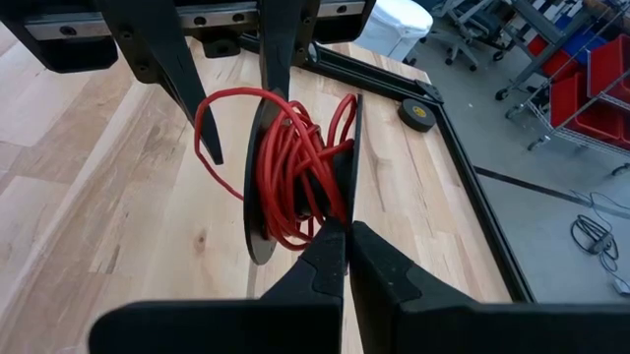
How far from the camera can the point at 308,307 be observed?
3.5 centimetres

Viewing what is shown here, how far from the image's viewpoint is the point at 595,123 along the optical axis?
2570 mm

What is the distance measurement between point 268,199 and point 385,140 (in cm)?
46.0

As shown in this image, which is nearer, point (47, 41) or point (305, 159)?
point (305, 159)

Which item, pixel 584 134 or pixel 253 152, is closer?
pixel 253 152

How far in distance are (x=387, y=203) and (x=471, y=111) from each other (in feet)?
8.60

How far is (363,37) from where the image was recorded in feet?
5.38

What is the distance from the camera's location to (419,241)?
0.43 meters

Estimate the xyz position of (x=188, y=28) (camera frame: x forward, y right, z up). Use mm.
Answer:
(167, -68, 80)

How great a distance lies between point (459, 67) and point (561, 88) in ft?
3.08

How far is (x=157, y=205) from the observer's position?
1.057 ft

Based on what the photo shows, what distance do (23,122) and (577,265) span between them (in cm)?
250.6

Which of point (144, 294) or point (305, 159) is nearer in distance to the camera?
point (305, 159)

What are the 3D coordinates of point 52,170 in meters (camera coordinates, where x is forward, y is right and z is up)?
(0.304, -0.254, 0.008)

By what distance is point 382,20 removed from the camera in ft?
5.05

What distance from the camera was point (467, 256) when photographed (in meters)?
0.45

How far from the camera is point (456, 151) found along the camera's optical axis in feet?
1.96

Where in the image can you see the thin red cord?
(294, 168)
